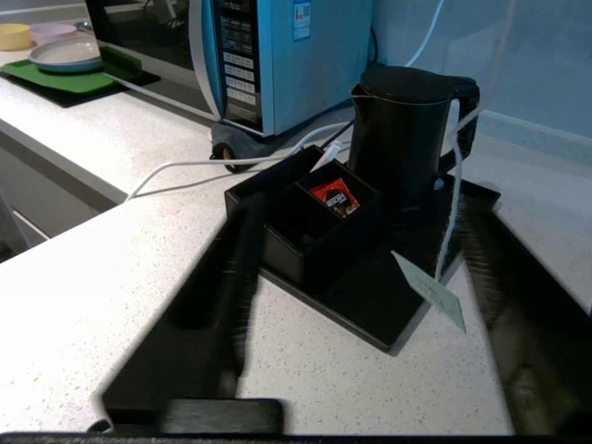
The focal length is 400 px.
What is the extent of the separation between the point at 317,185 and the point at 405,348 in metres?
0.230

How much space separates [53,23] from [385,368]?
1501 mm

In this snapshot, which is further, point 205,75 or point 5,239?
point 5,239

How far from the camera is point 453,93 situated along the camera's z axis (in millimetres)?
470

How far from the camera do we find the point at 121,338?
0.422 m

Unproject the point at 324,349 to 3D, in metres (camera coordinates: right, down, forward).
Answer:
(0.029, 0.132, 0.409)

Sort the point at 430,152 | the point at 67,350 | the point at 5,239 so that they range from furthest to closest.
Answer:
1. the point at 5,239
2. the point at 430,152
3. the point at 67,350

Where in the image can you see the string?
[456,185]

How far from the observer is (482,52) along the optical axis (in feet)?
2.463

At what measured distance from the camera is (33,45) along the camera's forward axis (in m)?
1.197

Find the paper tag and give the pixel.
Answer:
(429, 290)

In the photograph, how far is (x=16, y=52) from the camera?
3.812 feet

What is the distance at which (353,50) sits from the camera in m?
0.796

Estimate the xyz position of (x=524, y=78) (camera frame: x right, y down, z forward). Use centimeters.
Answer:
(43.6, -27.5, 72.8)

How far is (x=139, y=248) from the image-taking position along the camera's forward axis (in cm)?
53.6

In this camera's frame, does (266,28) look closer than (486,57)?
Yes

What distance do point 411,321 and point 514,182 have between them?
36.5cm

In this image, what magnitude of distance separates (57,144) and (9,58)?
1.858 ft

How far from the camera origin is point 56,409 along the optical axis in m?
0.365
